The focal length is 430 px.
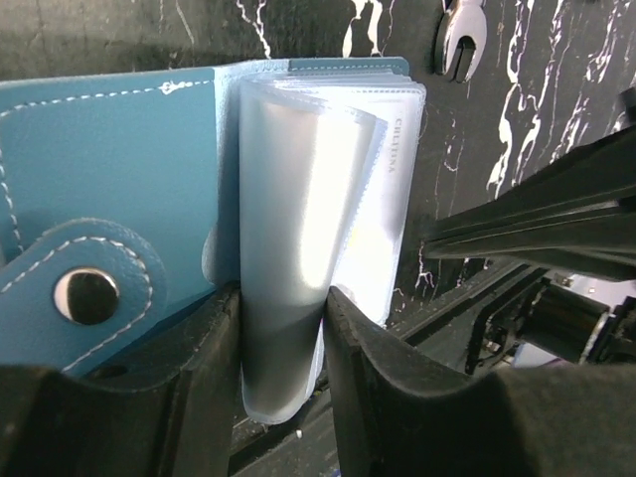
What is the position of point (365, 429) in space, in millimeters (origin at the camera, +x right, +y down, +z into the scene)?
(8, 32, 72)

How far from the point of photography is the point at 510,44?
0.241 meters

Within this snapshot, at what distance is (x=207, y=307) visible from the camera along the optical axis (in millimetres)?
116

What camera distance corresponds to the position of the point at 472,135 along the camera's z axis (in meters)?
0.247

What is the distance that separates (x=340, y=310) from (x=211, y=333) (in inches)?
1.45

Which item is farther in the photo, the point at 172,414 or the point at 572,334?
the point at 572,334

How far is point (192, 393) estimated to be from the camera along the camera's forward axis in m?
0.071

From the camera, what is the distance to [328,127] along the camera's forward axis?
0.105 meters

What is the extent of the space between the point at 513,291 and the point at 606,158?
29.1 cm

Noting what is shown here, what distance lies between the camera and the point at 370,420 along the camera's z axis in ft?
0.223

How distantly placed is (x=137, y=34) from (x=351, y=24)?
8.0 cm

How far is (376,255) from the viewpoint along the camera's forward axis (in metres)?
0.163

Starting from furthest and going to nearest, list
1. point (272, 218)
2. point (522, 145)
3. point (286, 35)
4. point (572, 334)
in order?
point (572, 334) > point (522, 145) > point (286, 35) > point (272, 218)

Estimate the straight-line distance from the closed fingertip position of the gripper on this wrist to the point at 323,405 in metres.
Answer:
0.124

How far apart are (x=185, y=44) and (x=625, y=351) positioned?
39.8 centimetres

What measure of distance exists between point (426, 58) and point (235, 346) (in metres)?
0.149

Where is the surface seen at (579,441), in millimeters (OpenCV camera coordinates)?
(19, 14, 31)

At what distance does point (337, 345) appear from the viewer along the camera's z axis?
0.110 m

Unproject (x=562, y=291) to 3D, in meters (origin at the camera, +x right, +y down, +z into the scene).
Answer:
(0.233, 0.051, 0.424)

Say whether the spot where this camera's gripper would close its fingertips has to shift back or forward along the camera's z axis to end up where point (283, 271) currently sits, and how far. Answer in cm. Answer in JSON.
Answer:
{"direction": "back", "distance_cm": 2.8}

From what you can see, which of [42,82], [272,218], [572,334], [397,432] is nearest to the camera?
[397,432]

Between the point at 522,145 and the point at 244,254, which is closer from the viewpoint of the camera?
the point at 244,254

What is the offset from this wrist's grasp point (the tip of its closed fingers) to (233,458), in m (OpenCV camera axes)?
(-0.029, 0.088, 0.056)

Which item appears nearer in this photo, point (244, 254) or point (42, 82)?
point (42, 82)

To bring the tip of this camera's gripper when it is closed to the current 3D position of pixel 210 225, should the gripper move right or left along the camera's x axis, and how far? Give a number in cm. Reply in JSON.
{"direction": "left", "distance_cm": 1.8}

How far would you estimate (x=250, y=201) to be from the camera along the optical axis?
11.8 centimetres

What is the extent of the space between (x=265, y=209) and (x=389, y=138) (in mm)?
54
